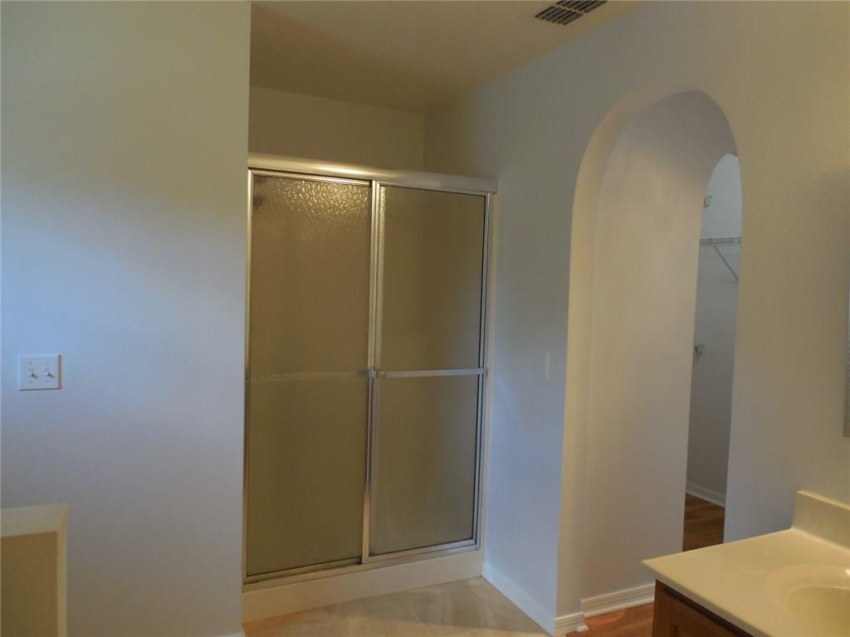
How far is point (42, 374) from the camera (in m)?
2.014
